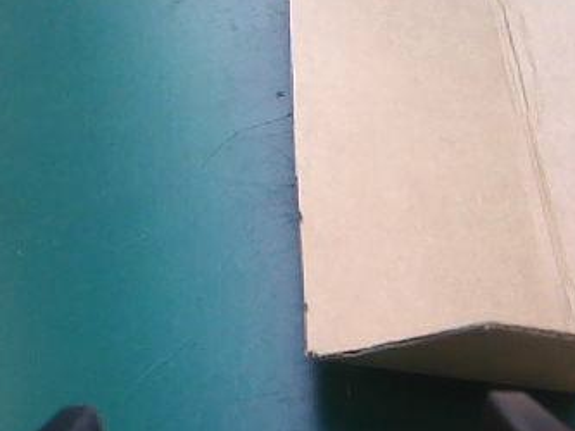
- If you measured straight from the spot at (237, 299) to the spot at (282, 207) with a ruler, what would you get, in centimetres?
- Looks like 4.3 cm.
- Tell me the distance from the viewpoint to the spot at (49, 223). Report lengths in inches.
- 13.0 in.
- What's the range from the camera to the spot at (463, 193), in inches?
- I'd say 12.7 in.
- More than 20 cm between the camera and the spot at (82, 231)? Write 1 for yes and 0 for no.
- 1
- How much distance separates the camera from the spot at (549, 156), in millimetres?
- I'd say 333 mm.
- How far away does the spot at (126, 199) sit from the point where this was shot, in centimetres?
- 33.5 cm.
